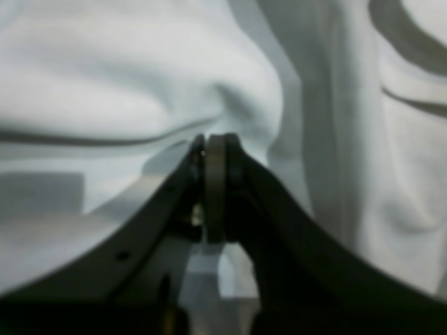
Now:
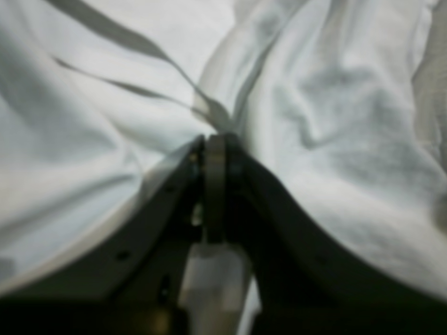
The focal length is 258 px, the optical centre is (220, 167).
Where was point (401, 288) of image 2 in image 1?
on the gripper
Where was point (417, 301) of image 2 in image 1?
on the gripper
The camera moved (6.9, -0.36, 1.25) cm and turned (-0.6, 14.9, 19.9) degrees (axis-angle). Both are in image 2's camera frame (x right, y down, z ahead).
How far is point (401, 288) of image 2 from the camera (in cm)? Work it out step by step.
In image 1: it moves with the camera, so can't triangulate
Estimated depth ≈ 5.2 cm
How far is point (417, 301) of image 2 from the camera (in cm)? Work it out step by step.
In image 1: it moves with the camera, so can't triangulate
Estimated depth ≈ 4.9 cm
